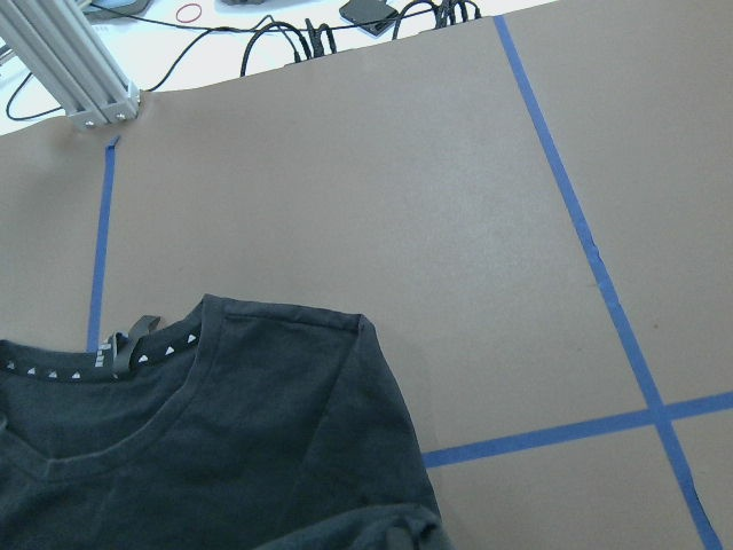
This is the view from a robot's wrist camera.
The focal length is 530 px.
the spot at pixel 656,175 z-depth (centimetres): 41.9
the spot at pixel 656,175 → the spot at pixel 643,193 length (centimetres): 2.1
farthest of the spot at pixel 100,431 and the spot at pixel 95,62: spot at pixel 95,62
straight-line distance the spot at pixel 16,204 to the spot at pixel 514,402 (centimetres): 48.7
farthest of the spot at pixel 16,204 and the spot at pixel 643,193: spot at pixel 16,204
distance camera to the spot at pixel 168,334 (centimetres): 41.6
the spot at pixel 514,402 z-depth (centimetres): 35.5
